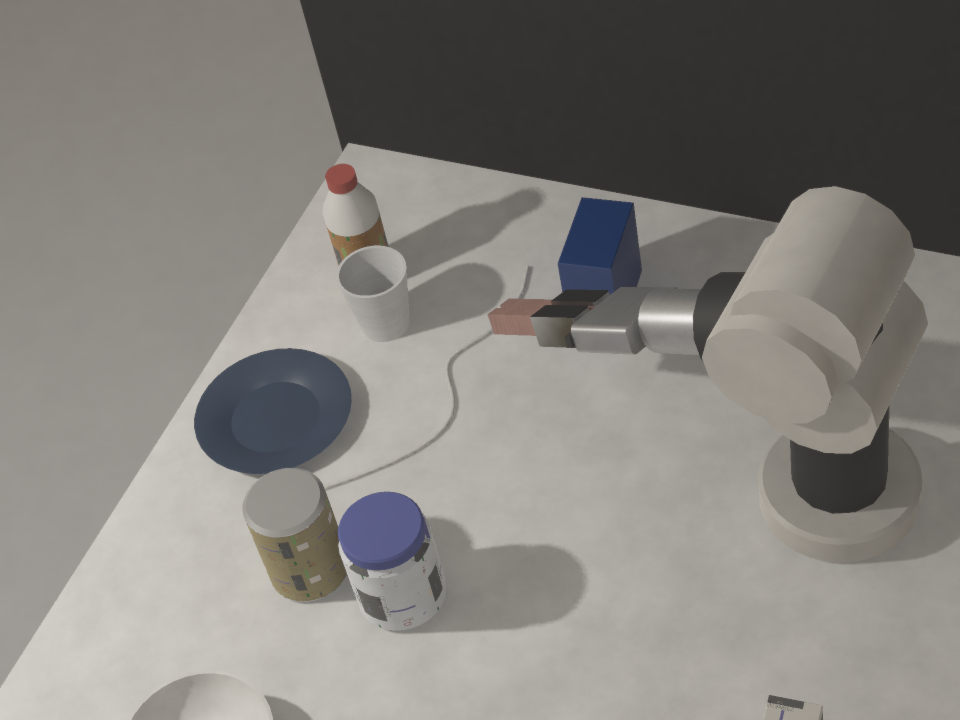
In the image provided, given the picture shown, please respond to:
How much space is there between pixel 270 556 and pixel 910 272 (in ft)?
2.253

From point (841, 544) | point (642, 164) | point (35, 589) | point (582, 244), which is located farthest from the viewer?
point (35, 589)

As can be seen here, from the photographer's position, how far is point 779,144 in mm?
1789

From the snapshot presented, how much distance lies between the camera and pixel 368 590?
1.574 m

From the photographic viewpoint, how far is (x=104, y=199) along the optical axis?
3121 millimetres

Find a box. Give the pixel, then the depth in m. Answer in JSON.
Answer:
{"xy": [601, 247], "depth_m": 1.751}

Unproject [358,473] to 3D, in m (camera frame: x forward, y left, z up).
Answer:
(1.739, 0.115, -0.107)

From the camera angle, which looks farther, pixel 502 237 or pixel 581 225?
pixel 502 237

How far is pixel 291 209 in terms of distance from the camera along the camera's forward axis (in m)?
3.035

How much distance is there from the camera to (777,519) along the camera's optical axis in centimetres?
160.0

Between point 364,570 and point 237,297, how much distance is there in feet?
4.665

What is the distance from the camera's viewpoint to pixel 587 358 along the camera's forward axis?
1794 millimetres

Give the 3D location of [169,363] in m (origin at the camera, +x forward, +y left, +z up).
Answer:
(2.850, 0.481, -0.005)

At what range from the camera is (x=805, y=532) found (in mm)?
1583

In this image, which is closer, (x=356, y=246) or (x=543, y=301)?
(x=543, y=301)

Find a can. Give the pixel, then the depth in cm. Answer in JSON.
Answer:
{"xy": [295, 533], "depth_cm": 157.6}

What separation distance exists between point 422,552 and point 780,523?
1.026 feet

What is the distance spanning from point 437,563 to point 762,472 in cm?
29.9

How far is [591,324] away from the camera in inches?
61.64
